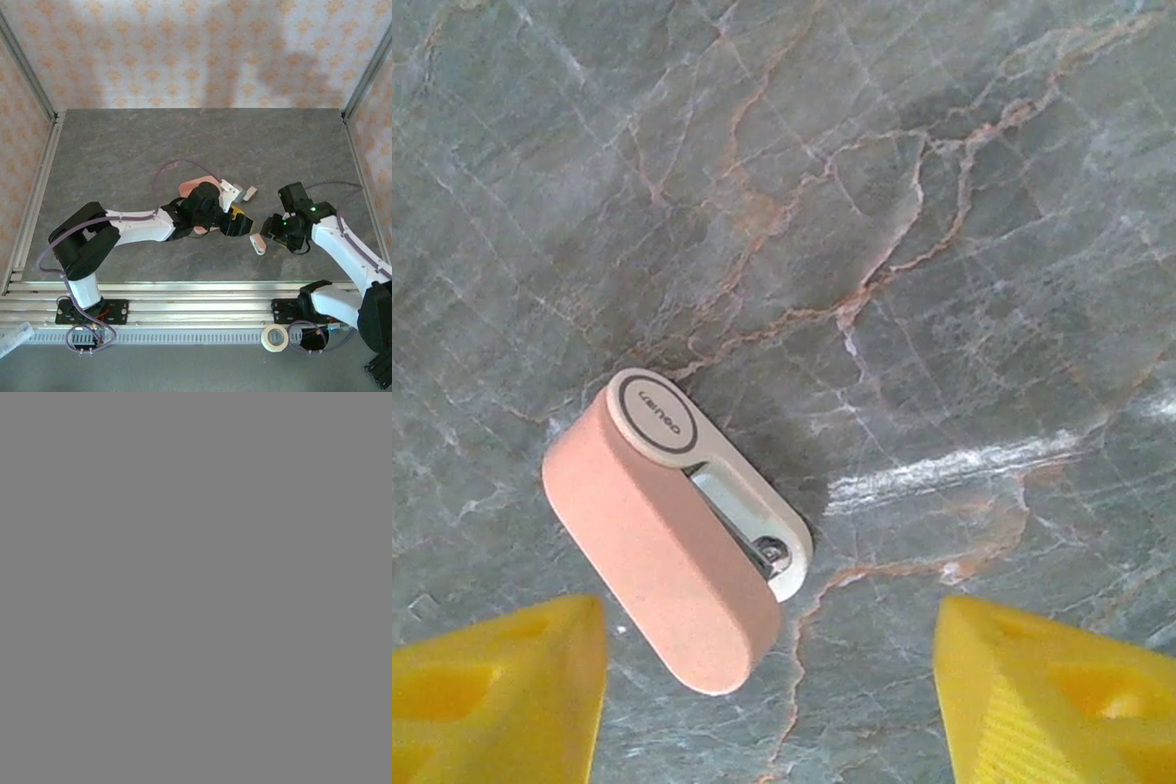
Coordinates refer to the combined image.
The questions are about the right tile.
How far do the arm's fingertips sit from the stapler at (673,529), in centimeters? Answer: My estimate: 3.6 centimetres.
